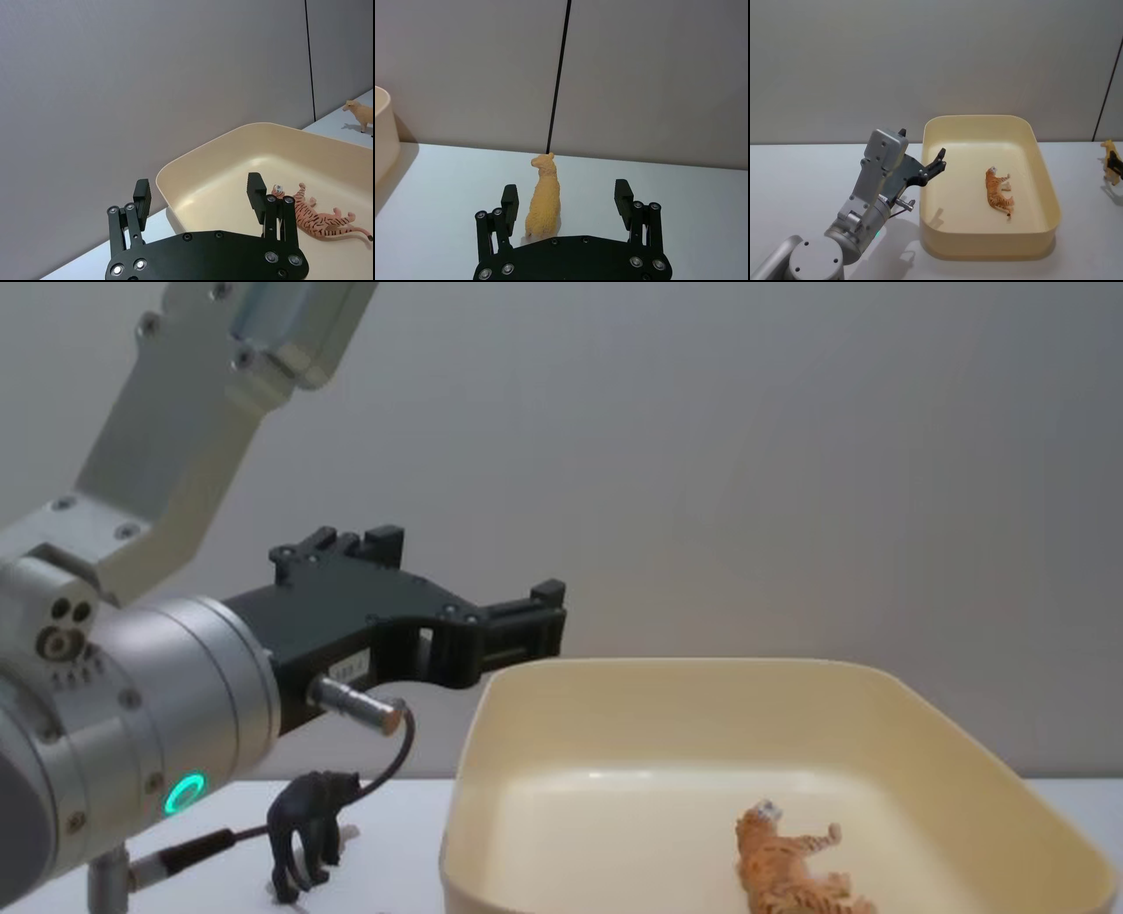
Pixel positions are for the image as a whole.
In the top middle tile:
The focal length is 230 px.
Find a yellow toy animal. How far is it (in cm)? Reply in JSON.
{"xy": [544, 201], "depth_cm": 20.2}
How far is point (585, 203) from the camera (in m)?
0.276
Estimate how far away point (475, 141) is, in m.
0.330
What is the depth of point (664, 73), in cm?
26.9
